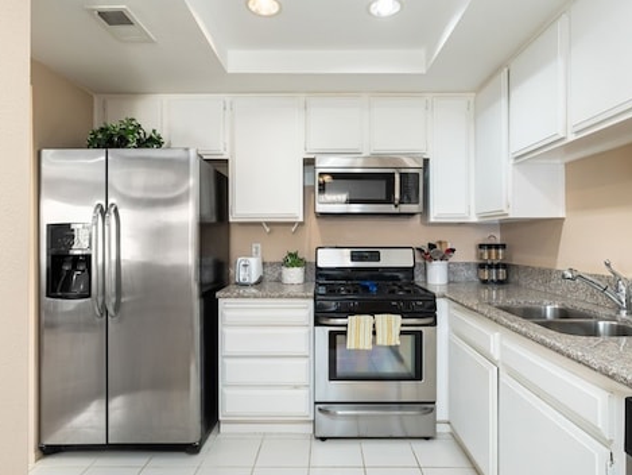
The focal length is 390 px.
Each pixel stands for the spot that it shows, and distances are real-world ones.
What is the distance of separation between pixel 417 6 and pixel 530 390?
6.20 feet

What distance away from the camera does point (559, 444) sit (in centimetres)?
125

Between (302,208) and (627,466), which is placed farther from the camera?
(302,208)

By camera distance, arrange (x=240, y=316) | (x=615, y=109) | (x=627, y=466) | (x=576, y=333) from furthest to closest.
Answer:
(x=240, y=316), (x=576, y=333), (x=615, y=109), (x=627, y=466)

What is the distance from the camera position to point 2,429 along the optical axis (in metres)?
0.98

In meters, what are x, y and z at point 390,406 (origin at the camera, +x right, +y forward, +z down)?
(0.47, 2.45, 1.08)

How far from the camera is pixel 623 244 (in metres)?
1.83

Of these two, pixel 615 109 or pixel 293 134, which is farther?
pixel 293 134

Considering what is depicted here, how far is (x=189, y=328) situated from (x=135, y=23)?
1623mm

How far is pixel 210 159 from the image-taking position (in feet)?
9.63

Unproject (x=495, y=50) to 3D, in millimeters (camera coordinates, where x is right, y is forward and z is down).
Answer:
(1016, 2199, -1053)

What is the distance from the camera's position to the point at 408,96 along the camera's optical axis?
9.39 ft

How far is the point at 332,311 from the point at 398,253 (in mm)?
834

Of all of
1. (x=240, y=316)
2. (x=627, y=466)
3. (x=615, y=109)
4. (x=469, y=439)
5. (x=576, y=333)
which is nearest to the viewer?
(x=627, y=466)

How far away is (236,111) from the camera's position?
2857mm

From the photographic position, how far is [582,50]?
1620 mm

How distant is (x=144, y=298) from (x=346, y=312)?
120 cm

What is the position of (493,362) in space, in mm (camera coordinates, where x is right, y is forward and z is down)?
(839, 1801, 588)

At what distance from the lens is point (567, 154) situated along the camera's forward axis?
206 centimetres

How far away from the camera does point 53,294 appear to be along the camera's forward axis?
2.27 metres

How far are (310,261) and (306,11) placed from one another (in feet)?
5.69

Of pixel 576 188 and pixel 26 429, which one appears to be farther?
pixel 576 188

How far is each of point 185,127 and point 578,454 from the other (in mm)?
2836
